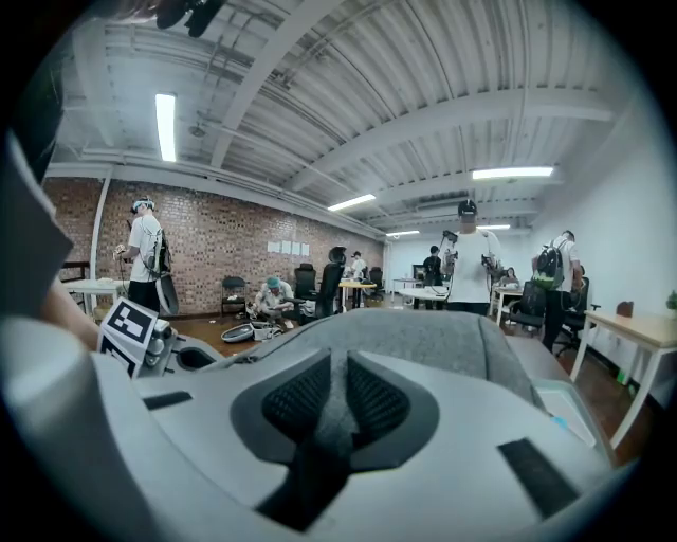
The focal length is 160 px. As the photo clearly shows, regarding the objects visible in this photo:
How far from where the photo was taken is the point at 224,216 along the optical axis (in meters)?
2.67

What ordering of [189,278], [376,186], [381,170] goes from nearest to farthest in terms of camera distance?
[189,278]
[381,170]
[376,186]

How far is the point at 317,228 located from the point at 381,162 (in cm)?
245.1

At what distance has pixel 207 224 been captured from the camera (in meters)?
2.46

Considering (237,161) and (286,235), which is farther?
(286,235)

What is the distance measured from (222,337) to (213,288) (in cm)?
126.7

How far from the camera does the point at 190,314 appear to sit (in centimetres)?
227.7

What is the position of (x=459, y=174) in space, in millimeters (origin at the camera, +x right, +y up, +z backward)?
(2398, 1858, -2384)

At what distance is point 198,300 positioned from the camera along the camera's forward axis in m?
2.40

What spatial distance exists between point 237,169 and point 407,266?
18.916 feet

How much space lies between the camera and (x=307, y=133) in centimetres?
193.6

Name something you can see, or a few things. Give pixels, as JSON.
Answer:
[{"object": "person", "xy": [465, 255]}]

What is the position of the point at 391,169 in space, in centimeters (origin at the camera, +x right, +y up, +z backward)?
(107.4, 193.9, -273.0)

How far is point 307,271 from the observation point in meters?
3.53

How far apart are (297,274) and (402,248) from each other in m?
4.00

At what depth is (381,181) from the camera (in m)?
3.19

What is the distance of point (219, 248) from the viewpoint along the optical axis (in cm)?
265.2

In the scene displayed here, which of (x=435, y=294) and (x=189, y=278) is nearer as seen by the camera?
(x=435, y=294)
